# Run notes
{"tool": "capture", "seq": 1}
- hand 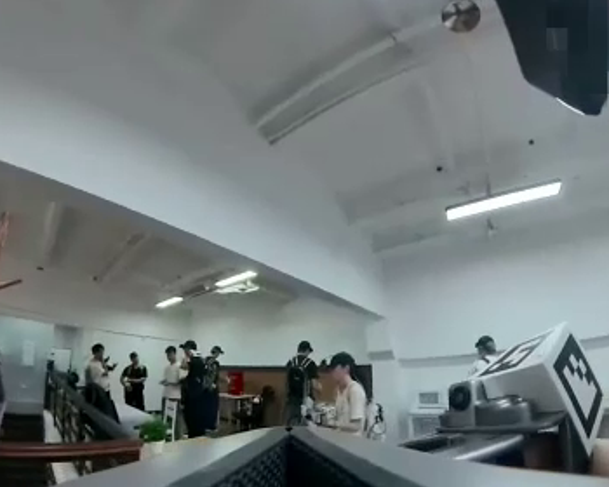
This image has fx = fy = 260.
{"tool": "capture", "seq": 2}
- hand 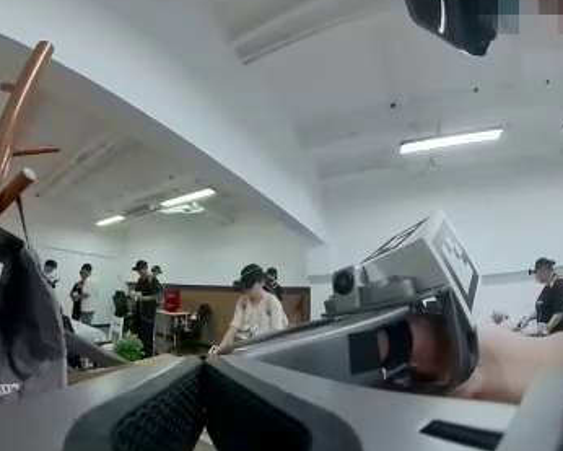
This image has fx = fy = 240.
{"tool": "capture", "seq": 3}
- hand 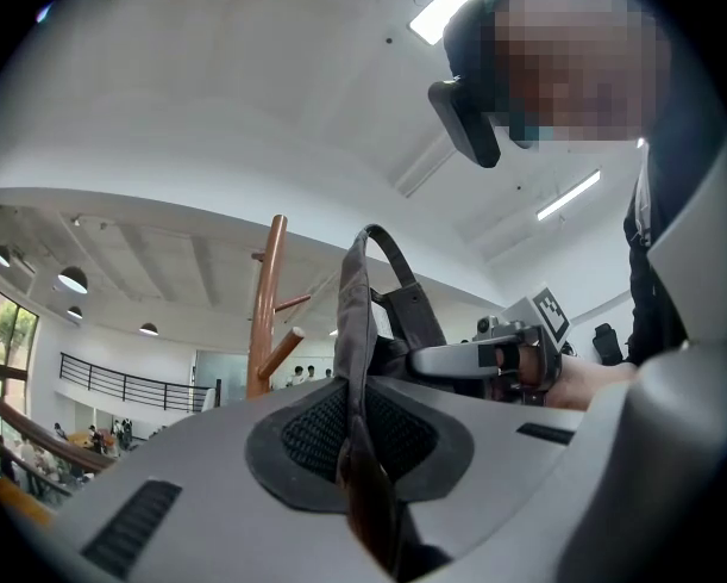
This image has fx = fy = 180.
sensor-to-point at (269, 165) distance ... 107 centimeters
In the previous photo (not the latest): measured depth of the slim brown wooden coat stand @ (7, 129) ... 17 centimeters
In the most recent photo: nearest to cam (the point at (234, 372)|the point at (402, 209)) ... The point at (402, 209)
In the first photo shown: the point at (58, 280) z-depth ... 407 centimeters
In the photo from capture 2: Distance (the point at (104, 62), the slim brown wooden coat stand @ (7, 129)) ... 91 centimeters
